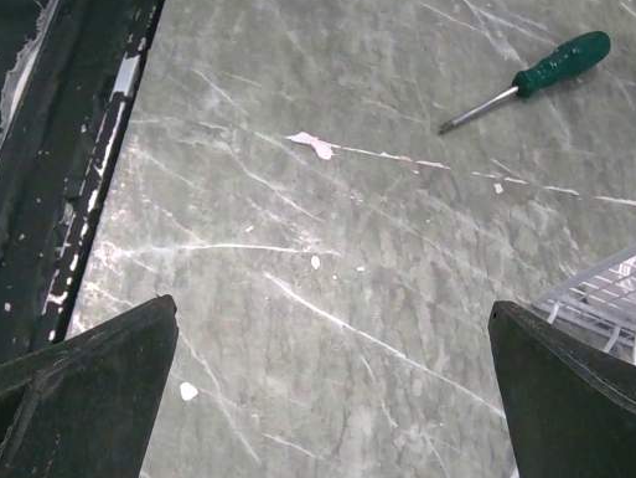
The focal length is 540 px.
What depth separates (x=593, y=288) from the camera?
0.31 meters

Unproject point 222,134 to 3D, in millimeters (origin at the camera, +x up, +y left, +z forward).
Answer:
(69, 63, 364)

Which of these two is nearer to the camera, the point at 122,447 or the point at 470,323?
the point at 122,447

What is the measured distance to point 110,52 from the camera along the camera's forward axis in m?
0.37

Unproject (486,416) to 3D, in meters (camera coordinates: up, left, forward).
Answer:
(-0.108, -0.103, 0.320)

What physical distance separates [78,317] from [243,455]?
12.2 centimetres

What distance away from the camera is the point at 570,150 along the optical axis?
0.39 m

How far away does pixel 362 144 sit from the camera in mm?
374

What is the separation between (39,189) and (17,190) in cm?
1.2

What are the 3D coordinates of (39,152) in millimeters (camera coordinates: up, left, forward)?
(54, 172, 343)

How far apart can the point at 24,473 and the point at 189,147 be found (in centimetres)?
29.1

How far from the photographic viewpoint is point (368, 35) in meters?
0.41

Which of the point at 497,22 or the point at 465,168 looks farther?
the point at 497,22

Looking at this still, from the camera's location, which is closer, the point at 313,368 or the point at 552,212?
the point at 313,368

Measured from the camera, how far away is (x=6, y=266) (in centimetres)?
31.8

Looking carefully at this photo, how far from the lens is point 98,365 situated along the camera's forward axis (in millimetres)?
108

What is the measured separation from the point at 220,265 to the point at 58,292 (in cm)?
9.2

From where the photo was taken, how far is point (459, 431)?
31.5cm

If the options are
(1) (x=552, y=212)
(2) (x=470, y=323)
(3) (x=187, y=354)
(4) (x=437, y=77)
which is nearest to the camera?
(3) (x=187, y=354)

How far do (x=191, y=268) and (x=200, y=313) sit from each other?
2.8cm

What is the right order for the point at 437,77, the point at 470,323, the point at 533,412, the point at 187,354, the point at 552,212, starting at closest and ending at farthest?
the point at 533,412 → the point at 187,354 → the point at 470,323 → the point at 552,212 → the point at 437,77

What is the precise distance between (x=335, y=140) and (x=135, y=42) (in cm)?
15.3

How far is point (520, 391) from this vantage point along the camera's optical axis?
11.9cm
